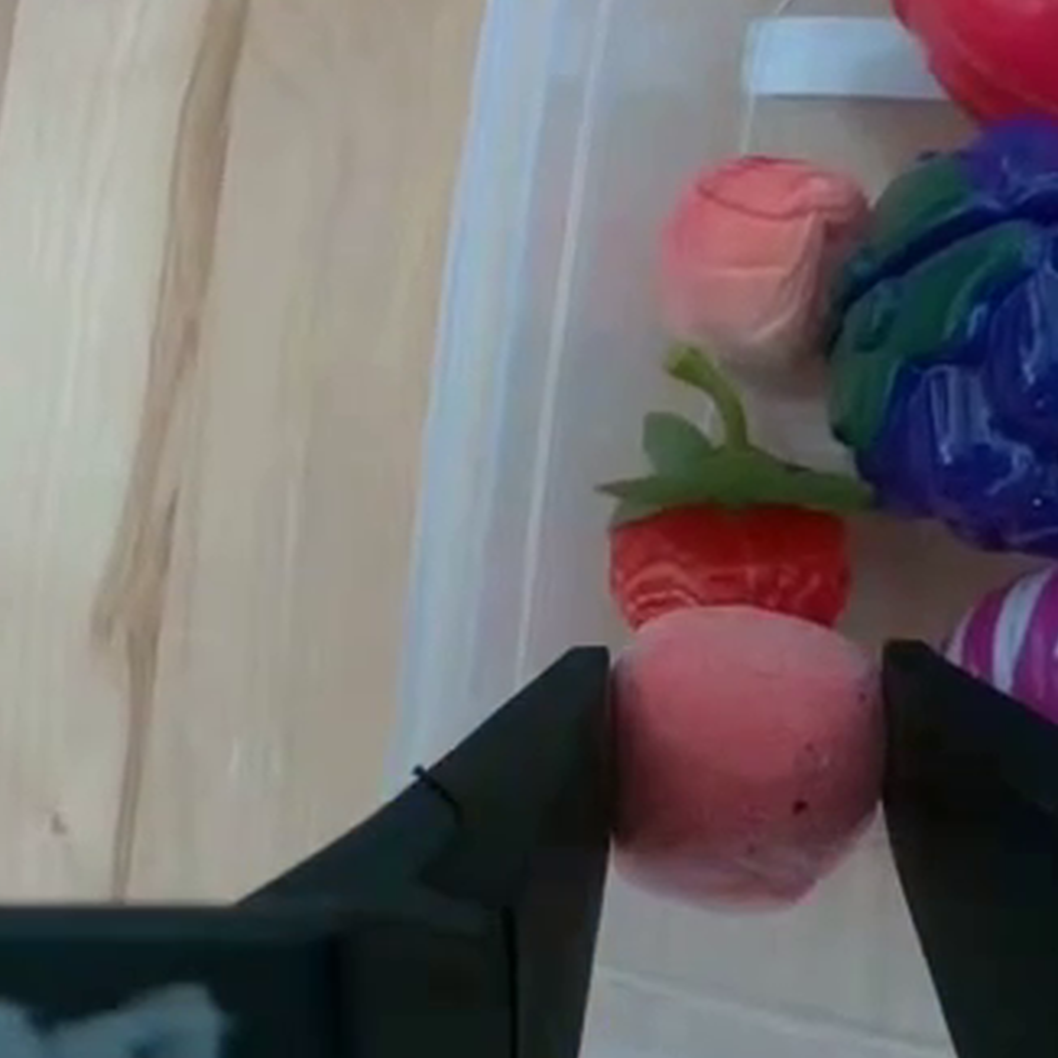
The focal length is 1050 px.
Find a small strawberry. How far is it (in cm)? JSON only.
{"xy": [725, 537], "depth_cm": 12.5}
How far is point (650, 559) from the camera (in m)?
0.13
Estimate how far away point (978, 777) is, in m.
0.08
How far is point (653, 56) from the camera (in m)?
0.16
